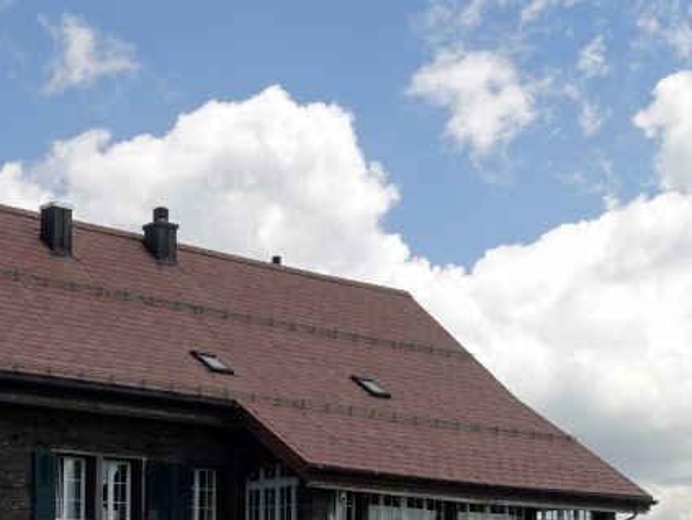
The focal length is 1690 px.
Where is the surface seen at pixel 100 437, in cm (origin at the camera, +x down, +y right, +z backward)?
(359, -497, -3393)

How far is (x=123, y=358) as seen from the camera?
35.1m

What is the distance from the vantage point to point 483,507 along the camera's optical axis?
1566 inches

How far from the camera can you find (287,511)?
3564 cm

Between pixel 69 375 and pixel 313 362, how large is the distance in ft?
32.2

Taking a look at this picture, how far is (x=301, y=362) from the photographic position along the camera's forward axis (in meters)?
41.1

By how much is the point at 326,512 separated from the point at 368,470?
130 centimetres

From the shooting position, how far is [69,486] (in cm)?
3344

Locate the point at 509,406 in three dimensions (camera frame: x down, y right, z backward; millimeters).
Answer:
(3955, 4397, -45867)

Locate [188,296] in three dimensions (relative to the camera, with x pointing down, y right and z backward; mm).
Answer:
(895, -3820, -41064)

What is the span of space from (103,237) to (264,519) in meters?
9.14

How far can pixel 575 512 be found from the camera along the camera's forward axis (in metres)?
42.6

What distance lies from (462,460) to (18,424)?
11767 mm

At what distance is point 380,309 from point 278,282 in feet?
12.7

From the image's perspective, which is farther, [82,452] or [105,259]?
[105,259]

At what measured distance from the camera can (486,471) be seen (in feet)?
131

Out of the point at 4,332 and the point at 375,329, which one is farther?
the point at 375,329

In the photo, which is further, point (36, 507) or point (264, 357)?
point (264, 357)

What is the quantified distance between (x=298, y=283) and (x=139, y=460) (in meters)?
12.4

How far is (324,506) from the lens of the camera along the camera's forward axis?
3539cm

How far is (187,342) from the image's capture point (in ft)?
125
